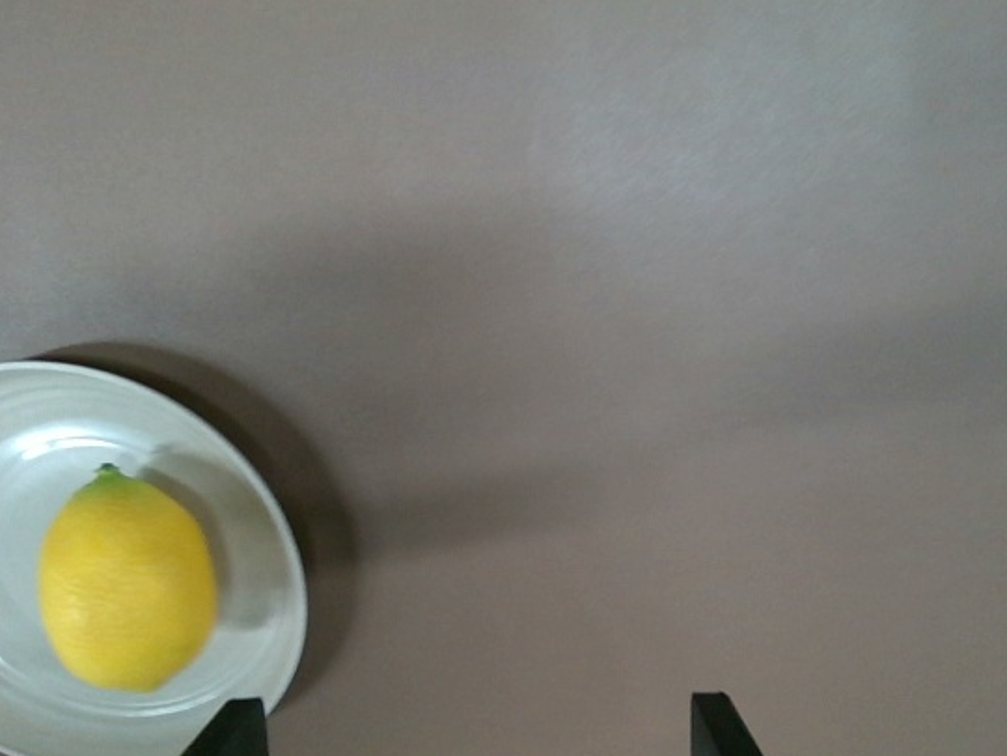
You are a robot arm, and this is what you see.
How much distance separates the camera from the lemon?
about 26.7 cm

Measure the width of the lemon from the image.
about 6.9 cm

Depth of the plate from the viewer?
about 29.5 cm

